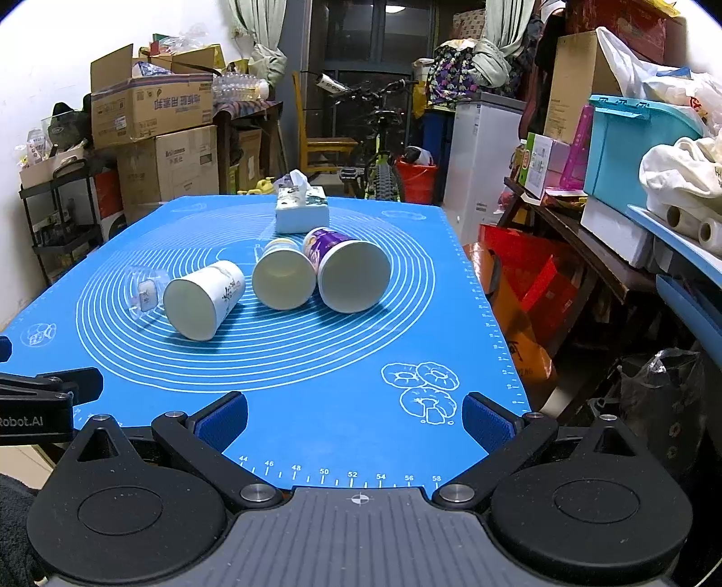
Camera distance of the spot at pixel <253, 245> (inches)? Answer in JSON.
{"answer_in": 21}
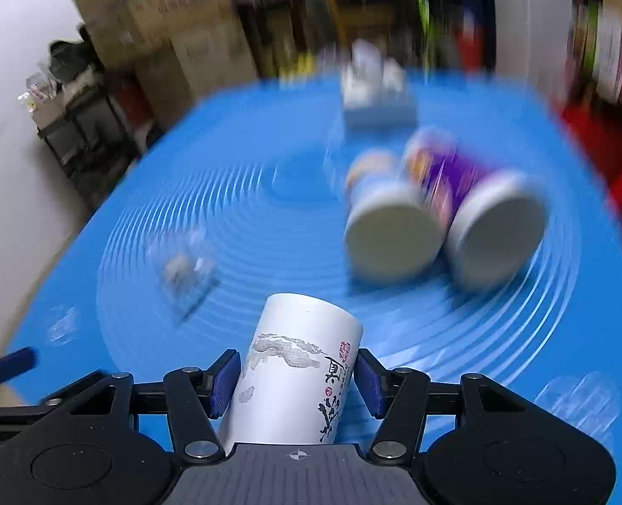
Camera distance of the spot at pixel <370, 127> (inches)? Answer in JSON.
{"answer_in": 15}
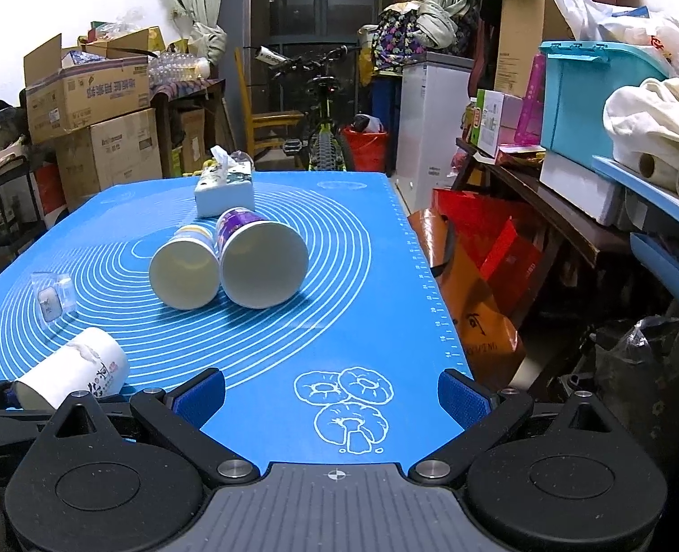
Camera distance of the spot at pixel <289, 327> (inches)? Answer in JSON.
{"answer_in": 11}
